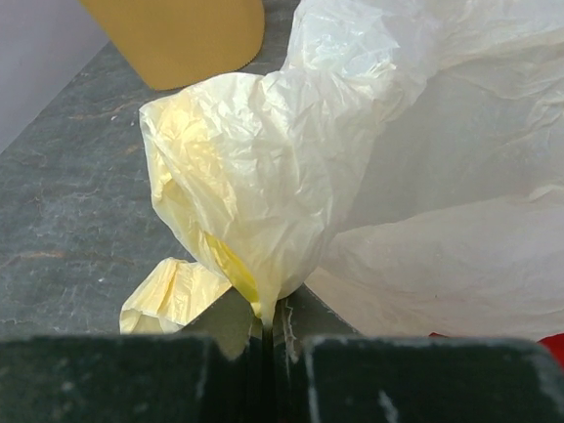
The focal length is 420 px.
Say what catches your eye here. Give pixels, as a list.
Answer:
- bag (468, 151)

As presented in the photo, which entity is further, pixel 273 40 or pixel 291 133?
pixel 273 40

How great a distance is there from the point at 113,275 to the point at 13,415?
45.9cm

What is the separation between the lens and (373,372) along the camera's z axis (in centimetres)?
3.2

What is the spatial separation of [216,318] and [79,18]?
0.923 m

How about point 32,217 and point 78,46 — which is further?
point 78,46

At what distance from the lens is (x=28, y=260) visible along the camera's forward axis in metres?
0.512

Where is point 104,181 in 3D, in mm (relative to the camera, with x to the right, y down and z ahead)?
(-237, -40, 556)

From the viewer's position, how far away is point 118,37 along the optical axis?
1.943ft

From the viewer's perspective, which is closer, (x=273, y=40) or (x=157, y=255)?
(x=157, y=255)

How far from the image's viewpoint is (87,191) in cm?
55.4

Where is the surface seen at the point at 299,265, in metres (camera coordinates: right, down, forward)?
(0.004, 0.012, 0.092)

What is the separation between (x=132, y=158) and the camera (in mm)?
565

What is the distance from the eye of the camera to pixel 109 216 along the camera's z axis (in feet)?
1.680

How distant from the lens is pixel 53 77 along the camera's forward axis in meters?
0.804

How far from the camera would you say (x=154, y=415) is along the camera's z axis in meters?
0.029

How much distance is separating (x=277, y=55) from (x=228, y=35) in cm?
7.6

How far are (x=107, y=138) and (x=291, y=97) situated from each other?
58.9 centimetres
